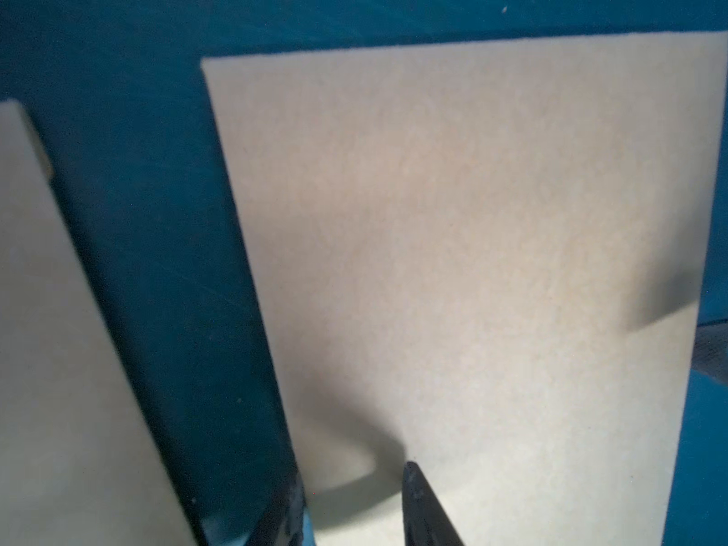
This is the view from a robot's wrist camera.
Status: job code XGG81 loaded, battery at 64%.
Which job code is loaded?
The loaded job code is XGG81.

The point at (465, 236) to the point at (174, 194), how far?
7.8 cm

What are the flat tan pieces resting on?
A dark teal surface

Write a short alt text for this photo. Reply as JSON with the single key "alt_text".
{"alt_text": "Two flat tan pieces lying on a dark teal surface, with dark gripper tips at the bottom edge"}

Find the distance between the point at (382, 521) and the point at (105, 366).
9.4 cm

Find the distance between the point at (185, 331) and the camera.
7.5 cm

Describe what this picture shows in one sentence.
A close view from a gripper shows a large, plain tan sheet-like piece with soft shadows on it, and part of a similar piece to its left, on a blue-green surface.

